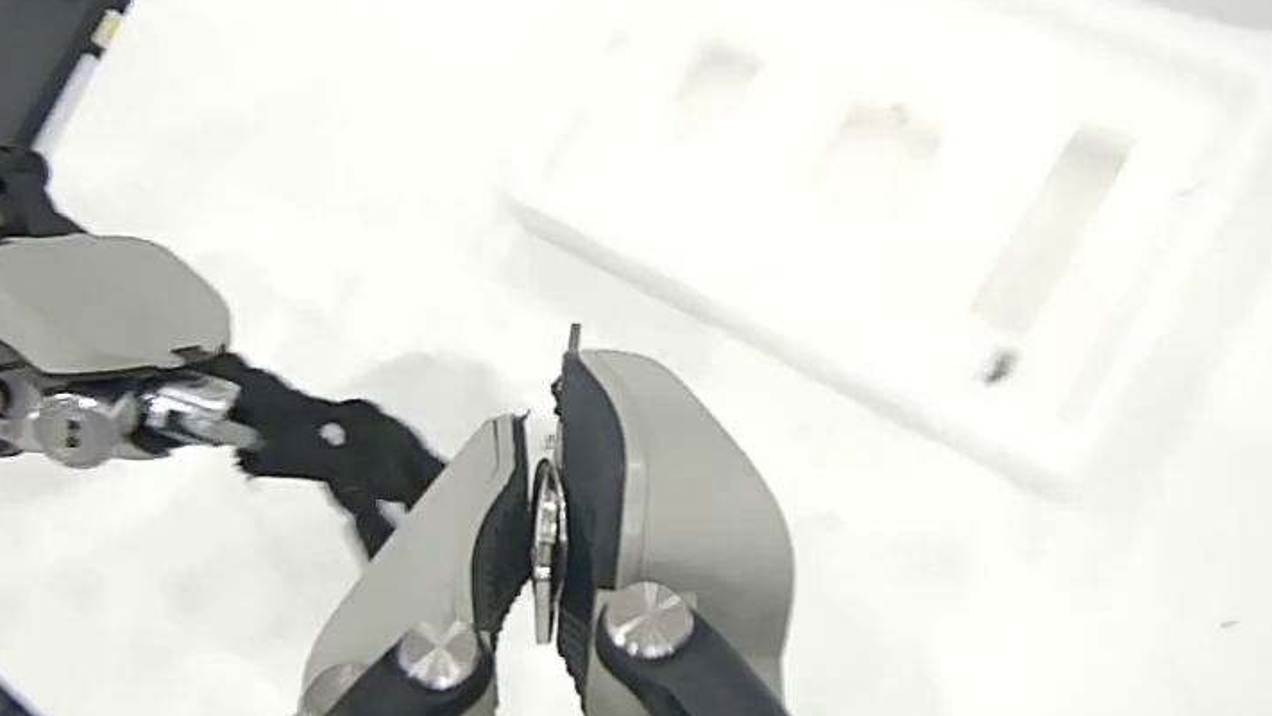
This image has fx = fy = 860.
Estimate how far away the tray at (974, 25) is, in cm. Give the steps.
Real size ≈ 29.7 cm
Opposite edges: (639, 2), (1190, 292)
Apparent size = sqrt((1190 - 639)^2 + (292 - 2)^2) = 623 px
Distance from the camera = focal length * real size / apparent size = 860 * 29.7 / 623 = 41.0 cm
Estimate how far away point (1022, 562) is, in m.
0.37
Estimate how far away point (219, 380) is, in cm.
21.4
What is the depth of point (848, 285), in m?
0.39
